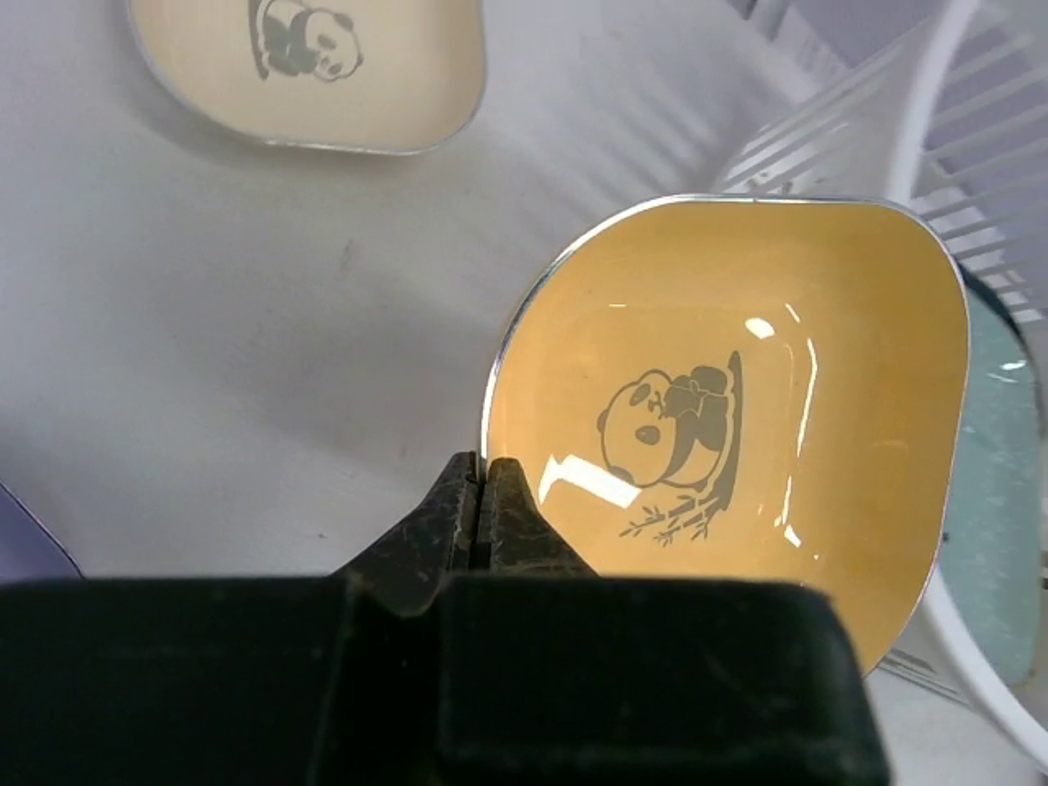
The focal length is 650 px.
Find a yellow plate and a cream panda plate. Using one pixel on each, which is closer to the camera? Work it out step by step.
Yellow plate: pixel (726, 388), depth ≈ 19.2 cm
Cream panda plate: pixel (339, 74), depth ≈ 29.8 cm
Depths: 19.2 < 29.8
Closer to the camera: yellow plate
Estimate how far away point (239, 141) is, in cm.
27.8
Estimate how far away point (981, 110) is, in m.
0.35
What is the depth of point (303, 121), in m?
0.29
